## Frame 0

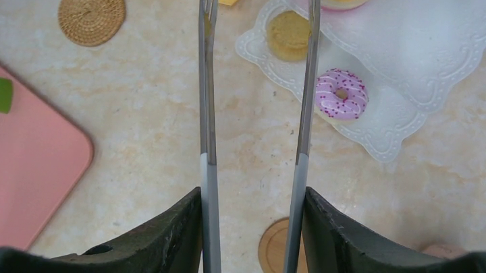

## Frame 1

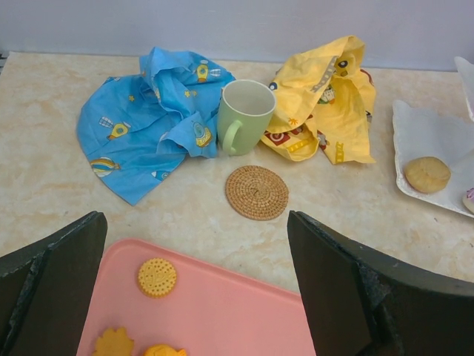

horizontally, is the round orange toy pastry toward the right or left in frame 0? right
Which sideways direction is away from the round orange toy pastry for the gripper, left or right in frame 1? right
